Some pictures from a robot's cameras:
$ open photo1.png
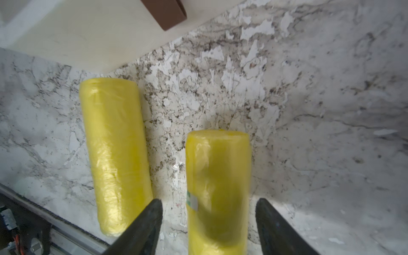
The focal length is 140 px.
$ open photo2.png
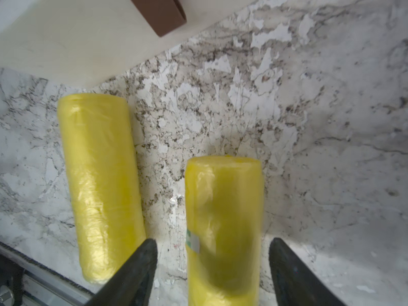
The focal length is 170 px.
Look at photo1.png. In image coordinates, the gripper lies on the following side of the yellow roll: right.
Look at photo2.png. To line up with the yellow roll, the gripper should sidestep left.
